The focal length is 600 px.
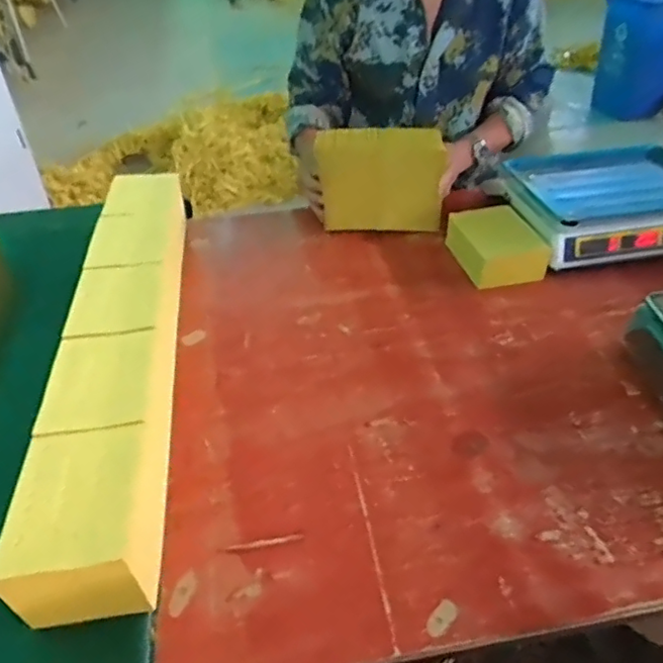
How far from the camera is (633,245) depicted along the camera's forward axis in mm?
1058

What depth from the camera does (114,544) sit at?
536 millimetres

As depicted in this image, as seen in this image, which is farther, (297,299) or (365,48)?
(365,48)

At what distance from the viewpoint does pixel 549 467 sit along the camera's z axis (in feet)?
2.388

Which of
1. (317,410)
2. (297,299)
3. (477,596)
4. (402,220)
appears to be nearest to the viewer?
(477,596)

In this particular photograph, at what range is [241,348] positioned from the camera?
0.898m

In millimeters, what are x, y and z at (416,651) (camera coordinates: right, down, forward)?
(80, 300, 561)

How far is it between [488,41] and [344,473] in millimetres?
914

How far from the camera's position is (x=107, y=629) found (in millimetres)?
592

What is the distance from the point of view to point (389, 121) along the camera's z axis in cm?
129.0

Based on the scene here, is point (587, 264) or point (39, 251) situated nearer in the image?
point (587, 264)

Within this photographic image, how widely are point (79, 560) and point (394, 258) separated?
0.736m

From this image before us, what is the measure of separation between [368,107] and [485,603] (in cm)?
102.8

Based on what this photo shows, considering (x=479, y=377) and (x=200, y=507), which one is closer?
(x=200, y=507)

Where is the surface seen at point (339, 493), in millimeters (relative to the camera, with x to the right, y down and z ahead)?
(9, 191, 703)

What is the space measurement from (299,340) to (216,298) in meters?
0.190

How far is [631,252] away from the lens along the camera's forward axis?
3.479ft

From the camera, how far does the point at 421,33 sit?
115.9cm

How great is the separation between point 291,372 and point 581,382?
41.3 centimetres

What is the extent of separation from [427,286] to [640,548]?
522 millimetres

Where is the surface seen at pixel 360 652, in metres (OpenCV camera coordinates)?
(0.027, 0.302, 0.564)

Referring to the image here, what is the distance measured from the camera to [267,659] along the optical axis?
56.1 cm

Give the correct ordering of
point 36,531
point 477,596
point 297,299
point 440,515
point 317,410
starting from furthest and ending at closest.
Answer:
point 297,299 → point 317,410 → point 440,515 → point 477,596 → point 36,531
